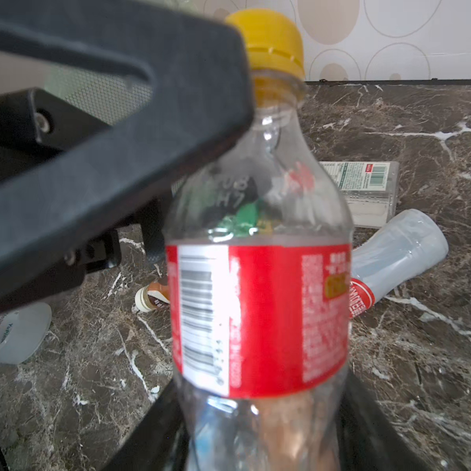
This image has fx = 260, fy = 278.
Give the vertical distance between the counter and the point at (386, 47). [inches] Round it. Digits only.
1
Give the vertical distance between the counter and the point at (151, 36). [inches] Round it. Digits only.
11
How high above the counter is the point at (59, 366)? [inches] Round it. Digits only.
0
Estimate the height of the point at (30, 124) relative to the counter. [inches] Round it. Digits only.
11
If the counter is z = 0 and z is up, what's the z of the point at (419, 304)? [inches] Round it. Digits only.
0
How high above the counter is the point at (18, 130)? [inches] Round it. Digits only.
11
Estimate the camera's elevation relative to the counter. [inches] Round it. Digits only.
12
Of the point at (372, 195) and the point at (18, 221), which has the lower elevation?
point at (372, 195)
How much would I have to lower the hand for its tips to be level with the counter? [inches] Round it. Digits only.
8
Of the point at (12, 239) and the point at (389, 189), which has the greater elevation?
point at (12, 239)
